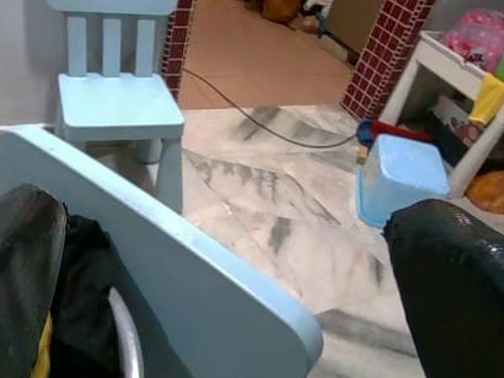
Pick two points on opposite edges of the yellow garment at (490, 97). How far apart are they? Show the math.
True span ≈ 14.0 cm
Edge pixels: (480, 124), (498, 78)
Span in the image = √((498 − 480)² + (124 − 78)²) = 49 px
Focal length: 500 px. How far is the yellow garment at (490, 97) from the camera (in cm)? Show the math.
Depth = focal length × true span / span in the image = 500 × 14.0 / 49 = 142.9 cm
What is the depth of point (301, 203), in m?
1.500
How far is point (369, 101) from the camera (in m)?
1.886
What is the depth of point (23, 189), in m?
0.096
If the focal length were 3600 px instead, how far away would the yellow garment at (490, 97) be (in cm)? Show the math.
Depth = focal length × true span / span in the image = 3600 × 14.0 / 49 = 1028.6 cm
